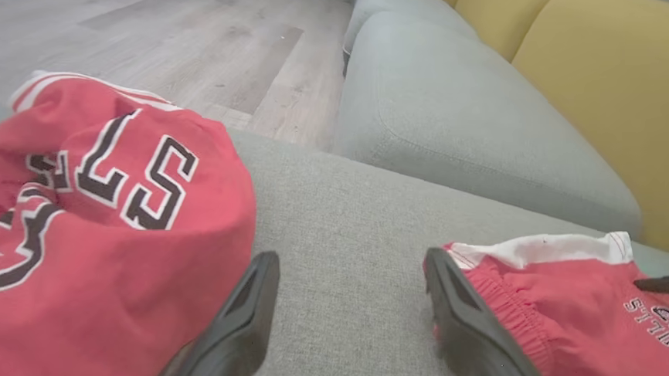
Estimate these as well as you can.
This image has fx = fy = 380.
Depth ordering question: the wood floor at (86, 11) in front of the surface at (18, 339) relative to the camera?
nope
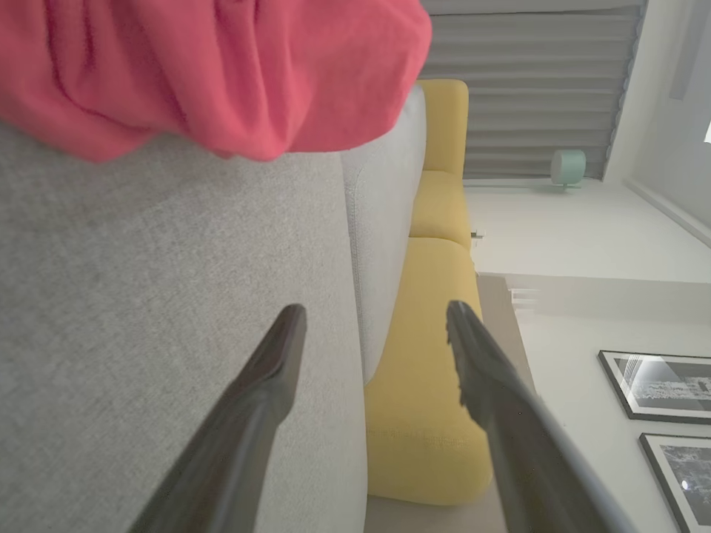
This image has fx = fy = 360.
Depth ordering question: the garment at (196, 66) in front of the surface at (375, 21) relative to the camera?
yep
